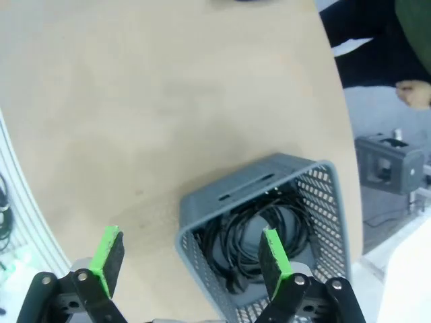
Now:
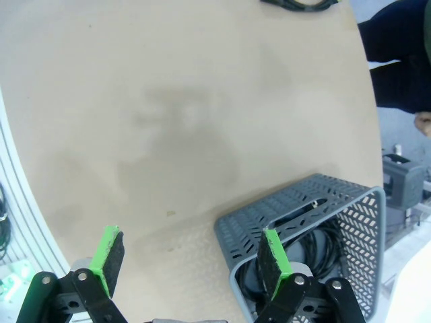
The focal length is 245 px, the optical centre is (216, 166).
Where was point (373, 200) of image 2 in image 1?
[326, 175]
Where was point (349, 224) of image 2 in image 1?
[312, 201]
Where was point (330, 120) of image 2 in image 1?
[287, 101]
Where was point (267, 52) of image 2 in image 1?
[218, 43]
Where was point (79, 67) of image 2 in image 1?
[58, 73]
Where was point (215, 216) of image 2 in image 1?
[179, 194]
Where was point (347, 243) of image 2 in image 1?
[315, 221]
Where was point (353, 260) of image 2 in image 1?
[323, 239]
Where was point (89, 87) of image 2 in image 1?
[66, 88]
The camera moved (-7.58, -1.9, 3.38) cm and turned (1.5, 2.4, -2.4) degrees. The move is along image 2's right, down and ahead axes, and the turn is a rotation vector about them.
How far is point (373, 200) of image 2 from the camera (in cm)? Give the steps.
Same point in image 1: (326, 175)
Lens distortion: too large to triangulate
Depth by eye ~ 28.5 cm
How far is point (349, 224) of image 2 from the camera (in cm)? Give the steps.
Same point in image 1: (312, 201)
Lens distortion: too large to triangulate
Depth by eye ~ 35.9 cm
